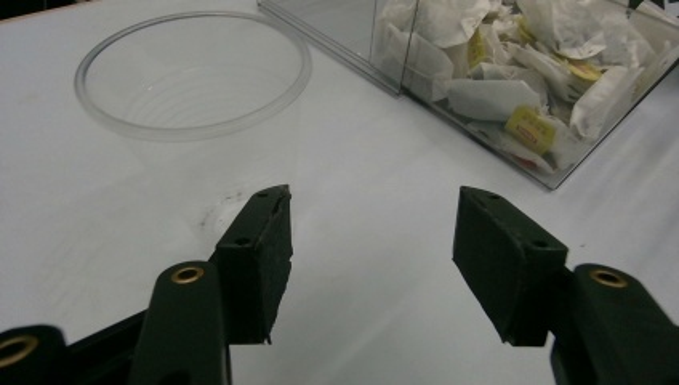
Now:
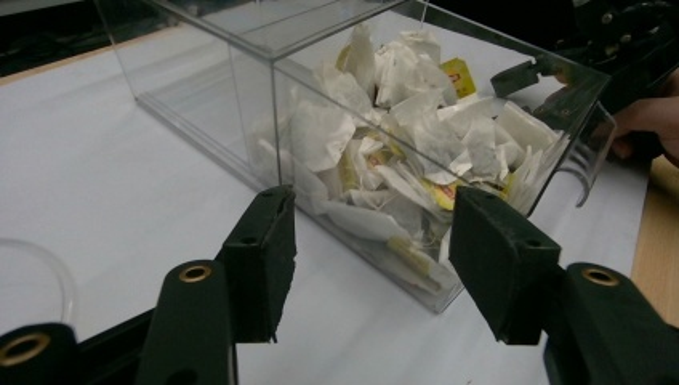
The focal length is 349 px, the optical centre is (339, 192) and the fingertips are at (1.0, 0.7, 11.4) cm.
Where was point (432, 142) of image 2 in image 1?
[567, 22]
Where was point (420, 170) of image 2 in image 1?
[554, 46]
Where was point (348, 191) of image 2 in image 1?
[478, 65]
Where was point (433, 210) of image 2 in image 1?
[563, 83]
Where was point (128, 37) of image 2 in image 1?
out of view
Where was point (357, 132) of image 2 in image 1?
[488, 16]
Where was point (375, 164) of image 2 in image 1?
[507, 41]
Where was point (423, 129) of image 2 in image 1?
[558, 11]
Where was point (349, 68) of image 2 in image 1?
out of view
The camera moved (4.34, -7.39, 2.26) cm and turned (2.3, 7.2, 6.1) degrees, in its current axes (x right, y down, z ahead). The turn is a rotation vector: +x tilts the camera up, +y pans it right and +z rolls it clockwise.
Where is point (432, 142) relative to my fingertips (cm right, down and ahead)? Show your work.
Match in image 1: (567, 22)
Lens distortion: small
Without the rotation = (567, 22) rotated by (-2.3, -7.2, -6.1) degrees = (489, 30)
Disparity in y = 30 - 142 = -112 px
Pixels from centre = 30 - 192 = -162 px
Depth = (focal length · move down - pixels from centre · move ahead) / disparity = (349 · (-7.39) - (-162) · 2.26) / (-112) = (-2579.11 - (-366.12)) / (-112) = -2212.99 / (-112) = 19.8 cm
Right of the camera = (x - centre x) · depth / focal length = (432 - 339) · 19.8 / 349 = 5.3 cm
Down from the camera = (y - centre y) · depth / focal length = (142 - 192) · 19.8 / 349 = -2.8 cm
From the fingertips = (right, down, depth) - fingertips = (5.3, -2.8, 19.8) - (1.0, 0.7, 11.4) = (4.3, -3.5, 8.4) cm
Between the fingers? no
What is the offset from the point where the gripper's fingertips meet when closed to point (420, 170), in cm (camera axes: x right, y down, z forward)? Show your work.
Match in image 1: (554, 46)
Lens distortion: small
Without the rotation = (554, 46) rotated by (-2.3, -7.2, -6.1) degrees = (481, 53)
Disparity in y = 53 - 170 = -117 px
Pixels from centre = 53 - 192 = -139 px
Depth = (focal length · move down - pixels from centre · move ahead) / disparity = (349 · (-7.39) - (-139) · 2.26) / (-117) = (-2579.11 - (-314.14)) / (-117) = -2264.97 / (-117) = 19.4 cm
Right of the camera = (x - centre x) · depth / focal length = (420 - 339) · 19.4 / 349 = 4.5 cm
Down from the camera = (y - centre y) · depth / focal length = (170 - 192) · 19.4 / 349 = -1.2 cm
From the fingertips = (right, down, depth) - fingertips = (4.5, -1.2, 19.4) - (1.0, 0.7, 11.4) = (3.5, -1.9, 8.0) cm
Between the fingers? no
